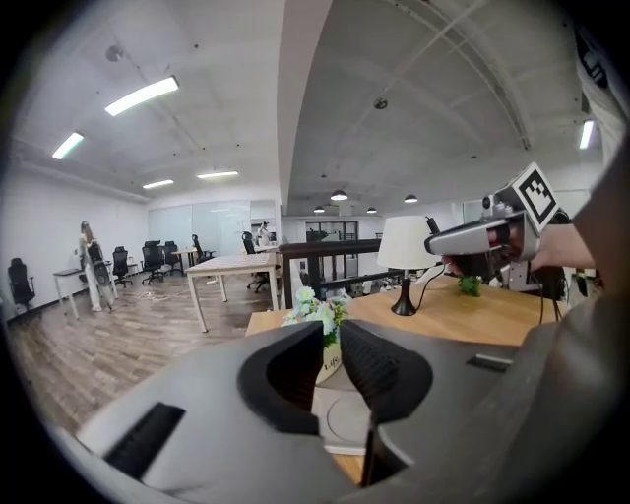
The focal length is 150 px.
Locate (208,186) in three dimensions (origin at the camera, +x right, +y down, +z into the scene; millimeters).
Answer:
(-3773, -2027, 3944)

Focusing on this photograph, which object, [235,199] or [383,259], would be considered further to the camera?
[235,199]

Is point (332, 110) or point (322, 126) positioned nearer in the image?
point (332, 110)

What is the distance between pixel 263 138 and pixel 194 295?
3.79 meters

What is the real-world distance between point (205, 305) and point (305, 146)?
4.00 m

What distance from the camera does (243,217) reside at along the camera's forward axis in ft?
14.82

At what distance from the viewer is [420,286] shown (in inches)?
28.68

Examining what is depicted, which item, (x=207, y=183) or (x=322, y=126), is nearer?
(x=322, y=126)

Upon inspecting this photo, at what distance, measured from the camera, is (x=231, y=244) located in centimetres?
434.1

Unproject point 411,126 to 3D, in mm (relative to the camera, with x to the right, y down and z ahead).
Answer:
(1914, -2648, 2392)

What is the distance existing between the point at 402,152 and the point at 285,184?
3294 mm

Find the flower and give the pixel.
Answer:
(316, 313)

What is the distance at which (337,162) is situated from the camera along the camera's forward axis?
4124 mm

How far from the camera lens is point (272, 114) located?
2356 millimetres

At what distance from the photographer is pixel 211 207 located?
4.05 meters

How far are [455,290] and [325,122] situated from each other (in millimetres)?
3428

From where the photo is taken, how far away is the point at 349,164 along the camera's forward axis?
4.24m

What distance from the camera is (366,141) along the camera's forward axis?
310.8cm
